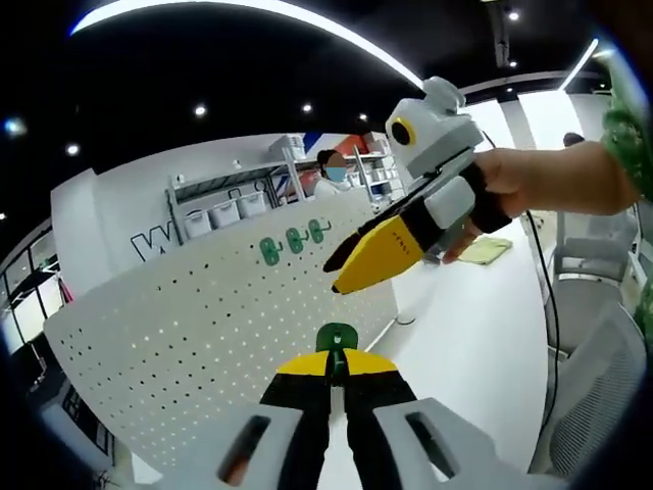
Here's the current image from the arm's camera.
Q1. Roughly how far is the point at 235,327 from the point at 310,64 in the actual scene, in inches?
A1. Approx. 120.3 inches

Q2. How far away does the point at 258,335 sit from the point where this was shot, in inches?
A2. Approx. 12.1 inches

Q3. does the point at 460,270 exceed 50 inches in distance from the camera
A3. Nope

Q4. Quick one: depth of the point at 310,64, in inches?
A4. Approx. 79.4 inches

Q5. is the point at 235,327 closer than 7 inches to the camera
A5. Nope

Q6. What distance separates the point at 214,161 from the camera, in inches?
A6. Approx. 96.1 inches

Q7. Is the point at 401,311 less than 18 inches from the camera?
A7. Nope

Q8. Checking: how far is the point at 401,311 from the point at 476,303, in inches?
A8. Approx. 9.0 inches

